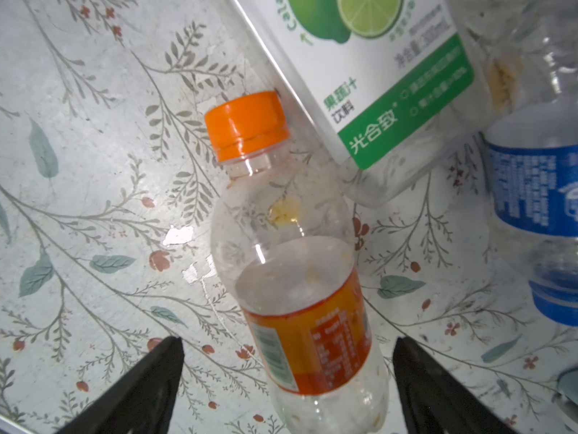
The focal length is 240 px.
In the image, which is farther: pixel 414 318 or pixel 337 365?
pixel 414 318

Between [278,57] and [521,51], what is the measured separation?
0.449ft

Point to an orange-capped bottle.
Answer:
(292, 285)

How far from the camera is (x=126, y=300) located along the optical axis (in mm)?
147

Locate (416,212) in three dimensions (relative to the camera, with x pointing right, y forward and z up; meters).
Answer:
(0.078, 0.149, 0.003)

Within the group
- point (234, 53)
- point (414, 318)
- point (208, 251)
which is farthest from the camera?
point (414, 318)

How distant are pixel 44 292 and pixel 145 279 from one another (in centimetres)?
5.6

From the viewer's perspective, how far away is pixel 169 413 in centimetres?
8.6

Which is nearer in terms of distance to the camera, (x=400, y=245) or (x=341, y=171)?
(x=341, y=171)

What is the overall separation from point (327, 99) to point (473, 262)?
0.499 feet

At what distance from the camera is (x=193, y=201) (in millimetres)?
133

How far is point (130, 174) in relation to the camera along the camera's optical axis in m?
0.125

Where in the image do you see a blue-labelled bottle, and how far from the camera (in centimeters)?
[571,195], 9.9 centimeters

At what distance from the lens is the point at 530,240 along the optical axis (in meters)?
0.121

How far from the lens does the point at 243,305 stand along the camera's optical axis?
0.098m

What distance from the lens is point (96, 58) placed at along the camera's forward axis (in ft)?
0.357

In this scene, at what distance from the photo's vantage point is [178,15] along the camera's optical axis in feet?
0.351

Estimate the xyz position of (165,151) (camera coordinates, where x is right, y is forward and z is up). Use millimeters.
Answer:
(-63, 124, 31)

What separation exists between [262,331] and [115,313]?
0.108 metres
